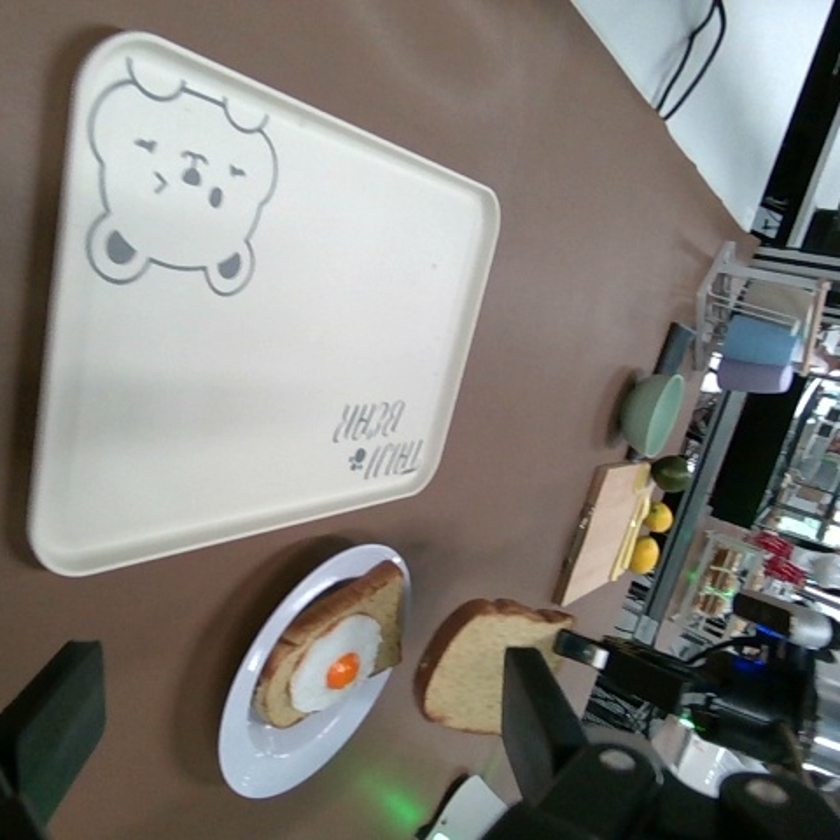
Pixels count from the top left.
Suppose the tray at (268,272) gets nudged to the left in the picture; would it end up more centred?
no
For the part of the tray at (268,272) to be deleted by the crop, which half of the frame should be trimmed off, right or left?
left
